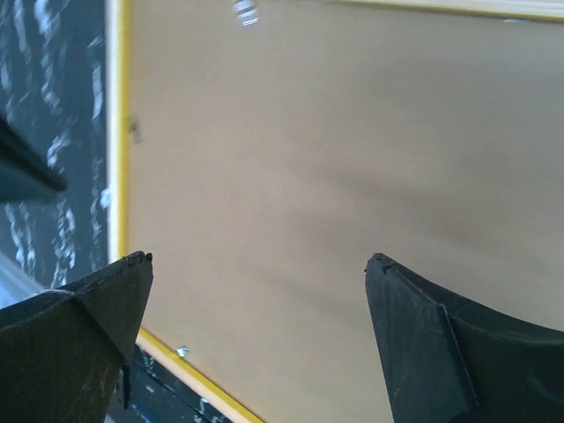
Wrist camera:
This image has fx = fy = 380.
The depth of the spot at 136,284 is 5.2 inches.
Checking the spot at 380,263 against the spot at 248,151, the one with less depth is the spot at 380,263.
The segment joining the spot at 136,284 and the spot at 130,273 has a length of 0.3 inches.
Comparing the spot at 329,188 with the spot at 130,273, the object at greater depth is the spot at 329,188.
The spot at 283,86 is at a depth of 9.1 inches.
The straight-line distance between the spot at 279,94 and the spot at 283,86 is 0.2 inches.
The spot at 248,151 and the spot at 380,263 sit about 5.8 inches from each other.
